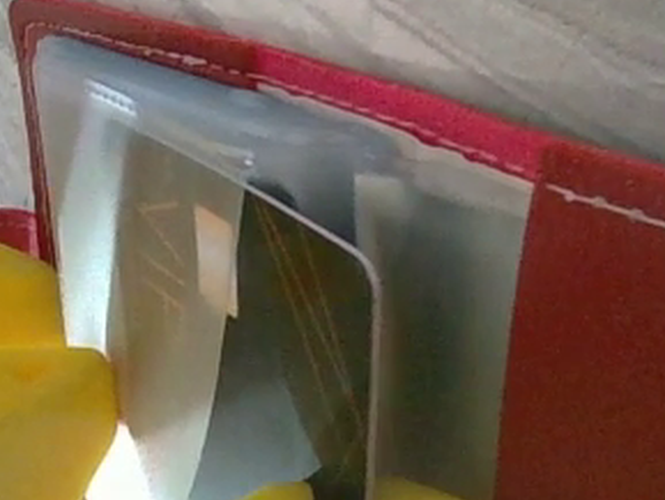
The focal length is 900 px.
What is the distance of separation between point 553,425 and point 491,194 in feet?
0.066

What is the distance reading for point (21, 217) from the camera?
16.5cm

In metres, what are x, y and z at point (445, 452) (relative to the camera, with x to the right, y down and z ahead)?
(0.011, 0.020, 0.089)

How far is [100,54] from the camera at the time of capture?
0.122 meters

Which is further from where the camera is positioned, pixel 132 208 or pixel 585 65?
pixel 132 208

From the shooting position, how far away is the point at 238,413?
10.9 centimetres

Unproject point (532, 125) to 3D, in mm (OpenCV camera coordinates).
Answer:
(18, -11, 79)

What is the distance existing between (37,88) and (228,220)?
0.170 feet

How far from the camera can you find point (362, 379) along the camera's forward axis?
0.089 meters

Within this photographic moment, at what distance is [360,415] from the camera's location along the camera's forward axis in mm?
91

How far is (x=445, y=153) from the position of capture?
82 millimetres

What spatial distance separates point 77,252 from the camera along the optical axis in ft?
0.438

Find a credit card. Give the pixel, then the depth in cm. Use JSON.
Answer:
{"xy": [288, 328], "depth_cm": 9.7}

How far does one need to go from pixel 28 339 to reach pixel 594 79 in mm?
111

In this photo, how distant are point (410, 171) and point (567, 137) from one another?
1.6 centimetres

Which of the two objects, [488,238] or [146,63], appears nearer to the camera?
[488,238]

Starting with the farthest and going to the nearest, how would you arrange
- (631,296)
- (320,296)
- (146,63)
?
(146,63) → (320,296) → (631,296)

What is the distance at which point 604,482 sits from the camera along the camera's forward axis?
0.074 meters
